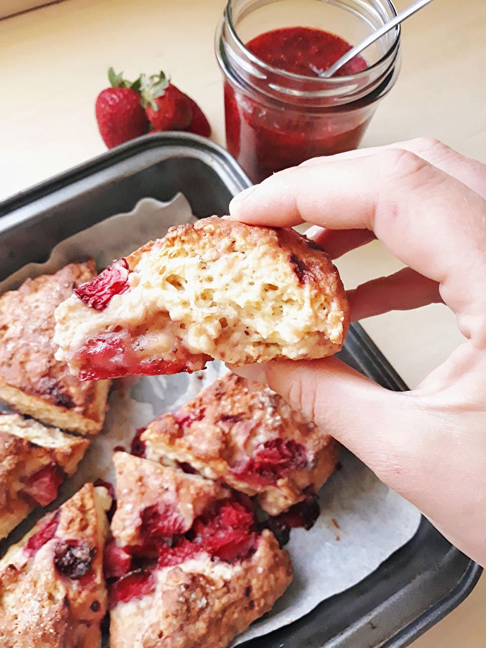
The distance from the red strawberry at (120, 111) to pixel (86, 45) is 83 millimeters.
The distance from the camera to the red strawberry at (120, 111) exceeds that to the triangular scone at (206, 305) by 131 millimeters.
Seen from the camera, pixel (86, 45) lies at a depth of 438 millimeters.
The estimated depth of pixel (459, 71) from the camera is 447 millimeters.
